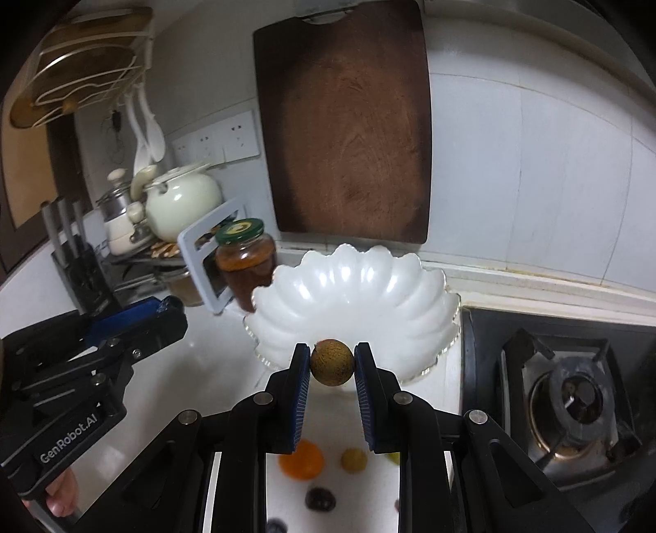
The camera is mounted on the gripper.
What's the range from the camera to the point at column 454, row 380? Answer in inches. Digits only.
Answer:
10.9
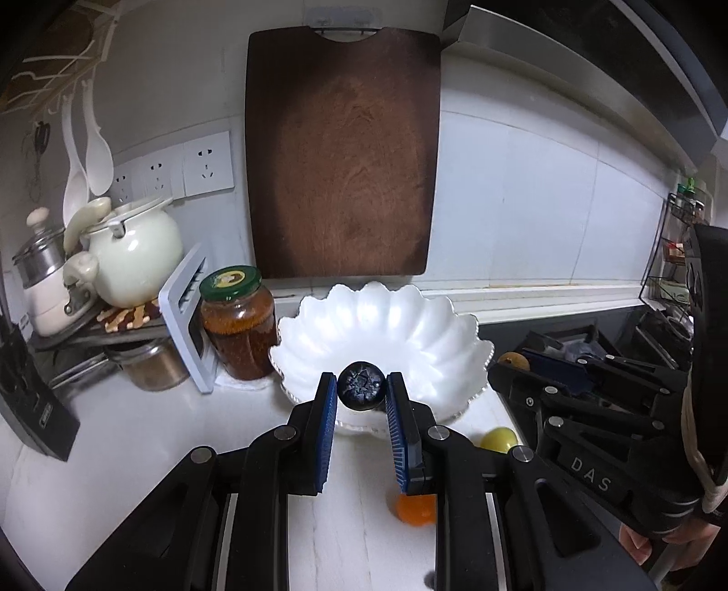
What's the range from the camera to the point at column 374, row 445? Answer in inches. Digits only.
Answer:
11.6
